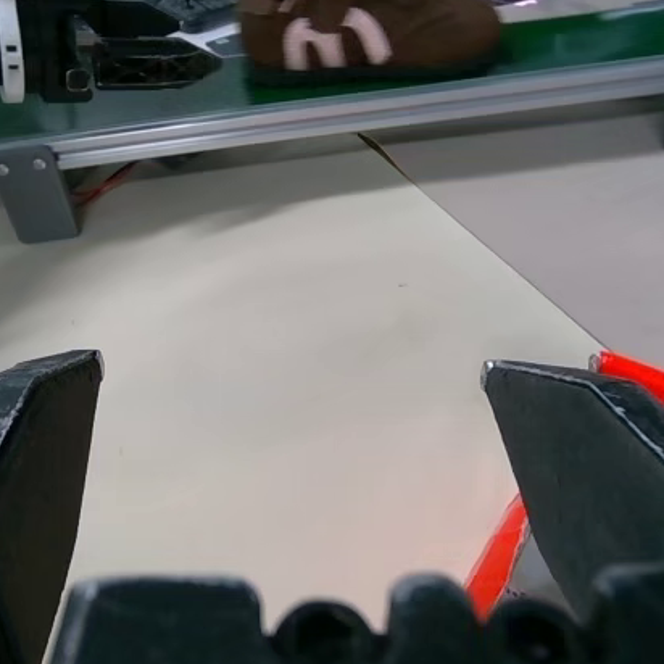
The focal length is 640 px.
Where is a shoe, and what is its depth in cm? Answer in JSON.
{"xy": [353, 16], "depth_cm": 37.2}
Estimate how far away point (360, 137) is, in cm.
49.7
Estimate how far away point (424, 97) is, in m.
0.36
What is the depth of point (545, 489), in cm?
8.7
